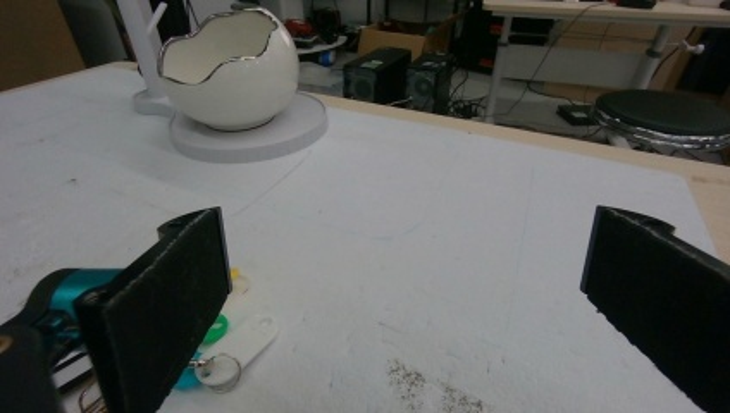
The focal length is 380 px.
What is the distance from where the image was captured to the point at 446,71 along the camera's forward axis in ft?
5.896

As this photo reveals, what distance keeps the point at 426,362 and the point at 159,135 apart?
0.364 m

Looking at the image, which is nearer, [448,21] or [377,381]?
[377,381]

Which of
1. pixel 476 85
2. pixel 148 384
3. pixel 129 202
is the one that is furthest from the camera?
pixel 476 85

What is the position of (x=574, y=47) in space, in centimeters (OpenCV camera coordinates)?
(98.5, -74.7, 174.8)

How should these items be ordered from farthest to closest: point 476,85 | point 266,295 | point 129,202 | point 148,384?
point 476,85, point 129,202, point 266,295, point 148,384

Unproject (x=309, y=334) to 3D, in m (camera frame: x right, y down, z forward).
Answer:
(-0.030, 0.070, 0.202)

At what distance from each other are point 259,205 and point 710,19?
135.1 cm

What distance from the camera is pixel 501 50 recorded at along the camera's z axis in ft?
5.284

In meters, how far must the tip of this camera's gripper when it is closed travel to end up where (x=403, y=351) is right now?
0.107

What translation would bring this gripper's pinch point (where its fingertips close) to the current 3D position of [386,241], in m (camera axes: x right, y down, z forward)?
(0.006, 0.019, 0.150)

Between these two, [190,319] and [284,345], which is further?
[284,345]

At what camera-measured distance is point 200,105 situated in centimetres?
33.6

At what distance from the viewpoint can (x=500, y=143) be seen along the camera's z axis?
15.08 inches

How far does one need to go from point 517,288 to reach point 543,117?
207.0 cm

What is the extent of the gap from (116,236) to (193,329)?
0.241m

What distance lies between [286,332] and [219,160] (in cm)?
20.7

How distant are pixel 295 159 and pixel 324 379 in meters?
0.223

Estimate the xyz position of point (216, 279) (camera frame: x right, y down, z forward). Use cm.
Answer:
(-3.3, 1.7, 8.4)

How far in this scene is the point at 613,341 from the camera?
0.650 feet

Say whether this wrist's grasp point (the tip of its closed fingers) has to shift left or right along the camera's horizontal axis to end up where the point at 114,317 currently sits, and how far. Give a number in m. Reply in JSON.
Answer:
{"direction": "left", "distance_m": 0.045}

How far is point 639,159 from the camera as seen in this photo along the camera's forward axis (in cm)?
37.7

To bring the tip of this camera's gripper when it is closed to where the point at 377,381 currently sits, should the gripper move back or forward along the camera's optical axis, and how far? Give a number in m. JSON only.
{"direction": "forward", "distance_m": 0.068}

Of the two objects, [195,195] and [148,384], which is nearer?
[148,384]

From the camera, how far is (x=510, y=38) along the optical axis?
1692 mm

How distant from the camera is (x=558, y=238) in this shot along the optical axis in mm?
266

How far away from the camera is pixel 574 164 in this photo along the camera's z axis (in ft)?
1.144
